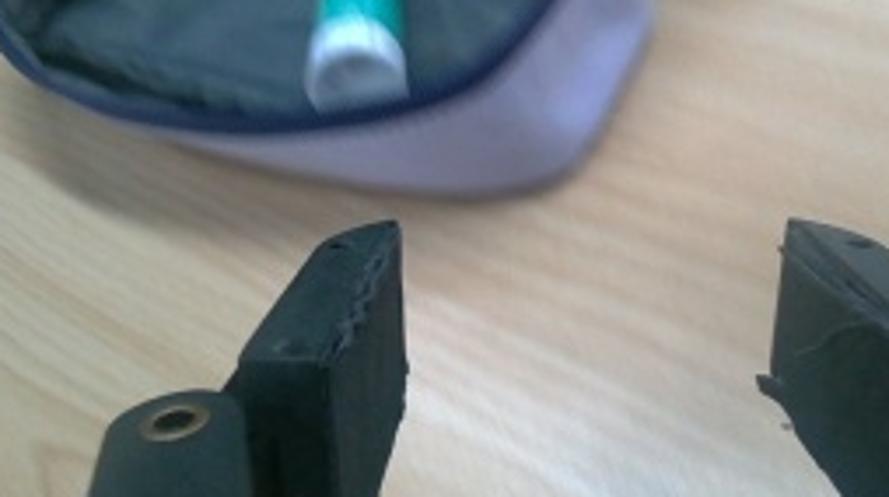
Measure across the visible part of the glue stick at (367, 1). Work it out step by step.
Actual size ~ 2.3 cm
Edge pixels: (316, 4), (400, 0)
Size in pixels = sqrt((400 - 316)**2 + (4 - 0)**2) = 84 px
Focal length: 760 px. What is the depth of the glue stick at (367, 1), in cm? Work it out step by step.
Distance = focal length * actual size / size in pixels = 760 * 2.3 / 84 = 20.8 cm
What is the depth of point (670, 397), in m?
0.151
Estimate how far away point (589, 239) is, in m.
0.182
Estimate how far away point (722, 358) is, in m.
0.155
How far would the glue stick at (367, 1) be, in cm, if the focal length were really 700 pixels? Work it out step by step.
Distance = focal length * actual size / size in pixels = 700 * 2.3 / 84 = 19.2 cm
